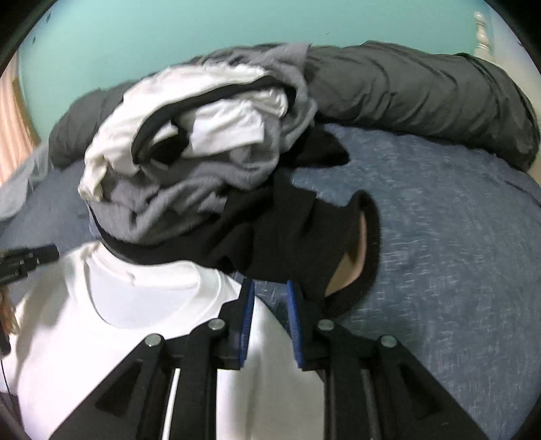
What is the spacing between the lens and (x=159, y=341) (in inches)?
2.61

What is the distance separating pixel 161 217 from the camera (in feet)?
0.627

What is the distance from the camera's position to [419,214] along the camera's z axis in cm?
20.4

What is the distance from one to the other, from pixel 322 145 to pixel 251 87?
12.7cm

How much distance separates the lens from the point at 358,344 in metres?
0.070

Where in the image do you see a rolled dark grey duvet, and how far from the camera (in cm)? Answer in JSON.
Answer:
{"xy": [422, 102], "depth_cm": 27.5}

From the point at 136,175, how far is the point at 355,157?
308 mm

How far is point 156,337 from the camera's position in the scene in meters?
0.068

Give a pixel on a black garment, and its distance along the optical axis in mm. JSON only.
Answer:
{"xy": [304, 237], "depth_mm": 160}

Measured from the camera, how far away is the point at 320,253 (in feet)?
0.475

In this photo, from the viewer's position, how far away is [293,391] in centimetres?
10.7

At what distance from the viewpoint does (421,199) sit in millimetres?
219

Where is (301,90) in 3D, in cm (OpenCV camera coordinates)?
(5.0, -22.8, 27.4)

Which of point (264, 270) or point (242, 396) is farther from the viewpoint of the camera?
point (264, 270)

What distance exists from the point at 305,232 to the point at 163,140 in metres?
0.164

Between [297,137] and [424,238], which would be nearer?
[424,238]

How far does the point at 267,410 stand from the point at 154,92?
0.334 metres

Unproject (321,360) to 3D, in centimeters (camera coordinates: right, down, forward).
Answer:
(1.9, 4.8, 6.7)

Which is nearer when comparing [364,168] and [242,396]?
[242,396]
